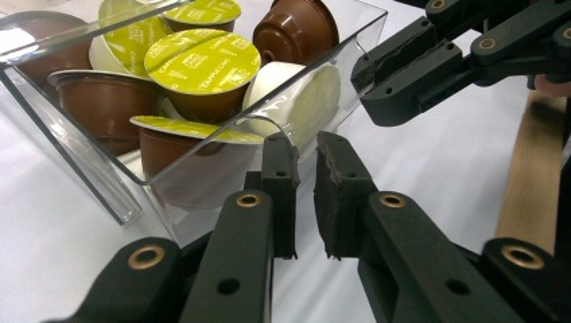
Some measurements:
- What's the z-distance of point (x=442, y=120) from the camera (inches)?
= 10
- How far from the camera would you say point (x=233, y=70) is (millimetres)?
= 128
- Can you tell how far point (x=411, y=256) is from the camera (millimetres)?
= 51
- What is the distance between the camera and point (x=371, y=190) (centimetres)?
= 7
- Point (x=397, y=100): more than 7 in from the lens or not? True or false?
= False.
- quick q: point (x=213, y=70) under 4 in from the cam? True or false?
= False.
